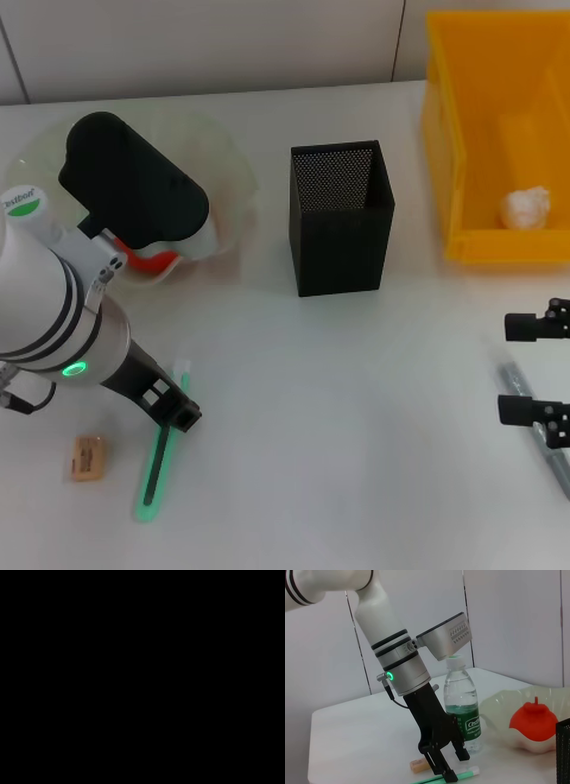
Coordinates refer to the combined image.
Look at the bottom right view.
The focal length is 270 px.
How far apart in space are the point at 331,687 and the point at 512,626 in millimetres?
598

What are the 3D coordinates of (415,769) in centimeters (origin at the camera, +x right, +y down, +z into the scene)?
(-2.5, 15.5, 45.9)

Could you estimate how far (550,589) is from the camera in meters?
0.643

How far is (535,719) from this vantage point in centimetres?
46.1

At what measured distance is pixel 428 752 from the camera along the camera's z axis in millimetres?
389

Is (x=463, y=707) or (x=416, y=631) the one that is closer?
(x=463, y=707)

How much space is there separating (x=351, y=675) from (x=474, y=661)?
0.458 meters

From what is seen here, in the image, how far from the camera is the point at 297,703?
85.5cm

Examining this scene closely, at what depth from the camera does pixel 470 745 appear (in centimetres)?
48.2

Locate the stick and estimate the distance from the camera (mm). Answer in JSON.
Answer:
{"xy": [463, 774], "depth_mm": 425}

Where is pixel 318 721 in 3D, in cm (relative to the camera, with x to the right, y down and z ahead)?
(-31.2, 12.2, 75.6)

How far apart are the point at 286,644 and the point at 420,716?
0.608m

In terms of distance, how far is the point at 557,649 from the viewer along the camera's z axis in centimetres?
67.2

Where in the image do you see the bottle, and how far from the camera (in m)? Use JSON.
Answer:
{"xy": [462, 703], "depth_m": 0.461}

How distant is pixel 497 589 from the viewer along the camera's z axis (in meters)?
0.814

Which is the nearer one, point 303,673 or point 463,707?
point 463,707

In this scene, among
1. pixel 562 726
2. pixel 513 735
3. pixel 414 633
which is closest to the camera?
pixel 562 726

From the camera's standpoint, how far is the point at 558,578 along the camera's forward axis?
61.8cm

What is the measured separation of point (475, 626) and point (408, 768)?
631mm
